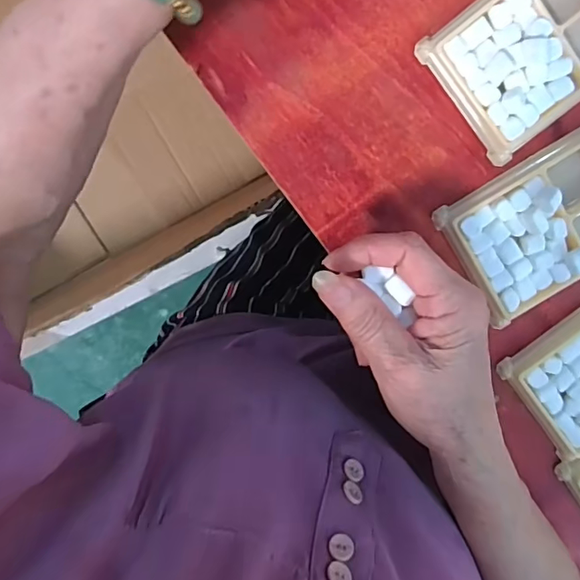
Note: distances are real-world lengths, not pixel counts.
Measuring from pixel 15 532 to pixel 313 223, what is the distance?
0.18 metres

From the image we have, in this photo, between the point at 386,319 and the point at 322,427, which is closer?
the point at 386,319

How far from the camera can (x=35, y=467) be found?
0.733 ft

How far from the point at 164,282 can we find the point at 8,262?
1.325 ft

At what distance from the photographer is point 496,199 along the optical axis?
0.26m

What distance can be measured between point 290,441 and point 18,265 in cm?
17.0

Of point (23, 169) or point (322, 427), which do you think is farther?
point (322, 427)

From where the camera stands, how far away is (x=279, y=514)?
0.863 feet

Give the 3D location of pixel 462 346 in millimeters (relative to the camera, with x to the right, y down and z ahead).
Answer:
(80, 25, 226)

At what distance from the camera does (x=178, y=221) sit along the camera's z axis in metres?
0.67

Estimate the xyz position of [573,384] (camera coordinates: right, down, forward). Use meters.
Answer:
(0.170, 0.056, 0.288)

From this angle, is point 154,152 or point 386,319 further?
point 154,152

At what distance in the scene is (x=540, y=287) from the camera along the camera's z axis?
276 mm

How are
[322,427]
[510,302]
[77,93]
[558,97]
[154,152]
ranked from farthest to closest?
[154,152]
[322,427]
[510,302]
[558,97]
[77,93]

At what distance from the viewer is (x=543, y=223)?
0.26 metres

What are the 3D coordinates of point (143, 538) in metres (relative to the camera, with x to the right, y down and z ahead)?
(-0.057, 0.099, 0.230)

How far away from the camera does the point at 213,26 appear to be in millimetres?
260

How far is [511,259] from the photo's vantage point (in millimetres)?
273

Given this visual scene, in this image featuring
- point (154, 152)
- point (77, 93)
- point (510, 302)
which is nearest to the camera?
point (77, 93)

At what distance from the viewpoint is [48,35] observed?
0.20 m

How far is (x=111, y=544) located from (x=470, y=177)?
241mm

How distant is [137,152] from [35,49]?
44.4cm

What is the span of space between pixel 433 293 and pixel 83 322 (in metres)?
0.58
